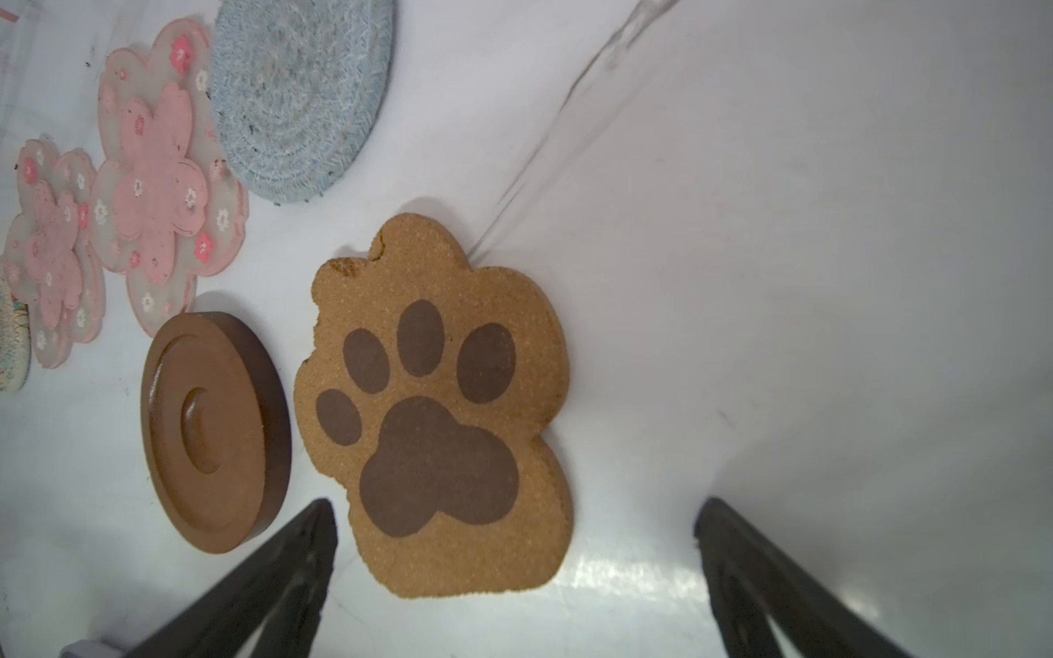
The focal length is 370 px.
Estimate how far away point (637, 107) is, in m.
0.10
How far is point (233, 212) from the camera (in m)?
0.17
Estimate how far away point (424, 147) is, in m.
0.13
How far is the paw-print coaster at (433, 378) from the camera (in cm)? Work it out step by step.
Physical span ≈ 12.2 cm
Edge pixels: (427, 218), (436, 595)
Span in the image = √((436 − 427)² + (595 − 218)²) = 377 px
Depth = focal length × physical span / span in the image = 370 × 12.2 / 377 = 12.0 cm
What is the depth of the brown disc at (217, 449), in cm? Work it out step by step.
Physical span ≈ 10.5 cm
Edge pixels: (205, 312), (227, 550)
Span in the image = √((227 − 205)² + (550 − 312)²) = 239 px
Depth = focal length × physical span / span in the image = 370 × 10.5 / 239 = 16.3 cm
